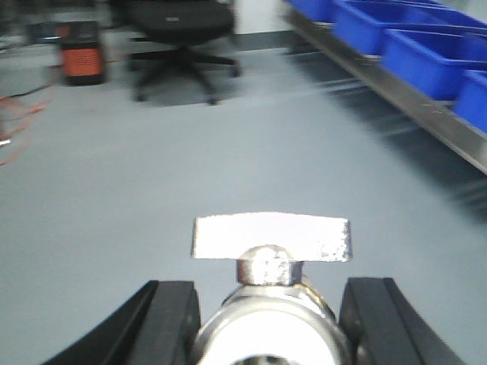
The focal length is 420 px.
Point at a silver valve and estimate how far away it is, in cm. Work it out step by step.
Location: (269, 243)
Endpoints: (193, 249), (350, 249)
Size in pixels = 350 - 193 = 157 px
True size ≈ 4.6 cm
Distance from the camera = focal length * true size / size in pixels = 420 * 4.6 / 157 = 12.3 cm
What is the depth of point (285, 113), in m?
2.195
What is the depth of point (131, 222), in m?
1.519
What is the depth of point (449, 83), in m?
1.658
